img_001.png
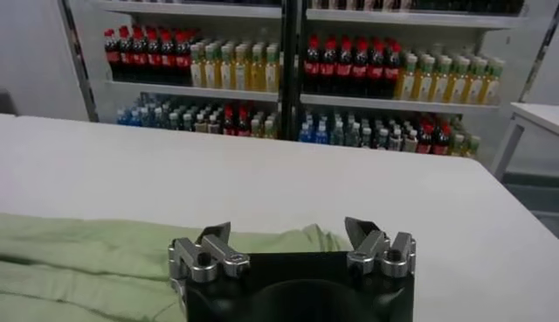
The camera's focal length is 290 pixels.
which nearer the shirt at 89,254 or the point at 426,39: The shirt at 89,254.
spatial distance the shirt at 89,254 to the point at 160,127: 1251 millimeters.
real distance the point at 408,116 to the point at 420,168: 1019 millimeters.
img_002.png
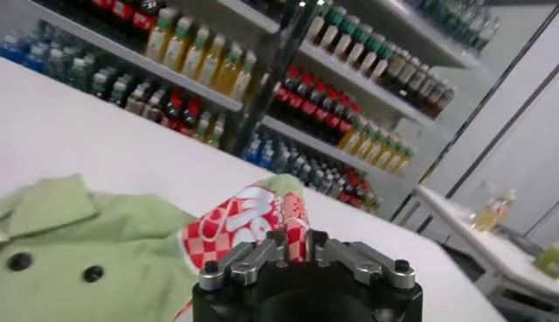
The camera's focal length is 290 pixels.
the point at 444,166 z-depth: 2416 millimeters.
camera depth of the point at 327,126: 1407 millimeters.
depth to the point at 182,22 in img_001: 1548 millimeters.
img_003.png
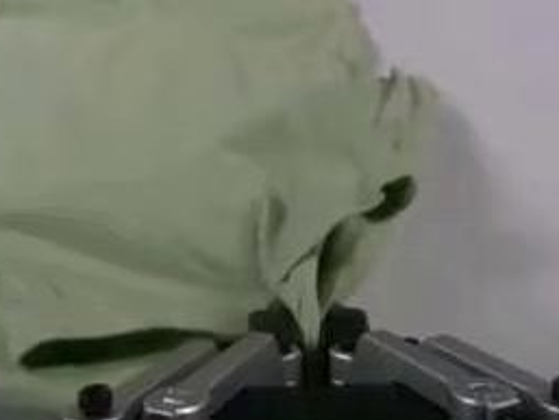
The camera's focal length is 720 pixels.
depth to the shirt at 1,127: 374 millimeters.
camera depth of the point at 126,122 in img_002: 491 millimeters.
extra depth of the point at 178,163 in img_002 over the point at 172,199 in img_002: 80 millimeters.
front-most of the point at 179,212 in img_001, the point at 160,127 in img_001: The point at 179,212 in img_001.
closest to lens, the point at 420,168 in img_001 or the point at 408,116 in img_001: The point at 420,168 in img_001.
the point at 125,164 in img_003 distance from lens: 343 millimeters.
